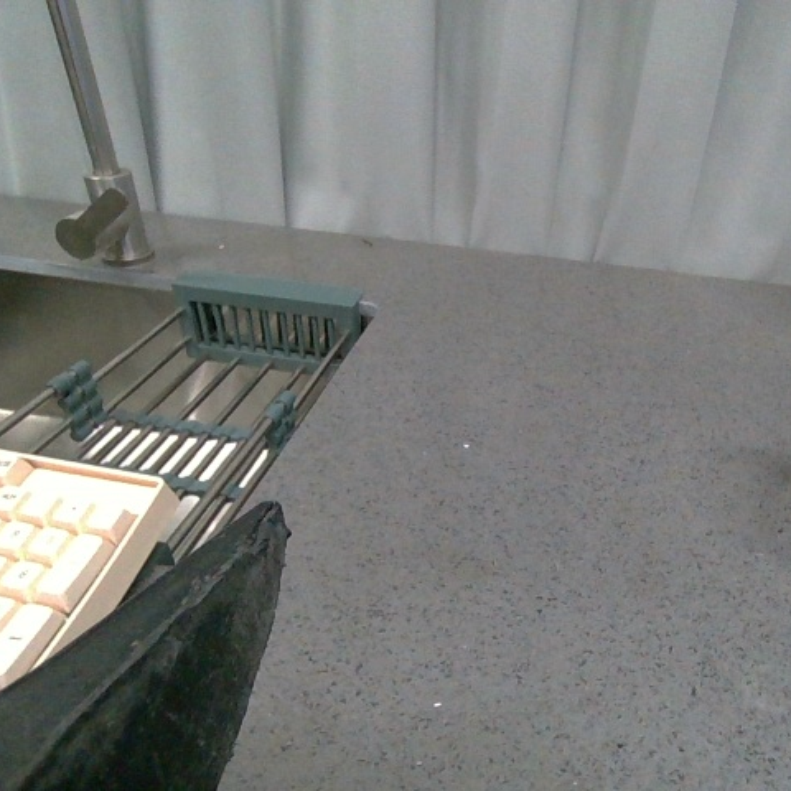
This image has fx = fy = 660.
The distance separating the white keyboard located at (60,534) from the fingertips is 12.2 inches.
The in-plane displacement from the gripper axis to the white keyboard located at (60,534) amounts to 8.6 inches left and 5.7 inches down.
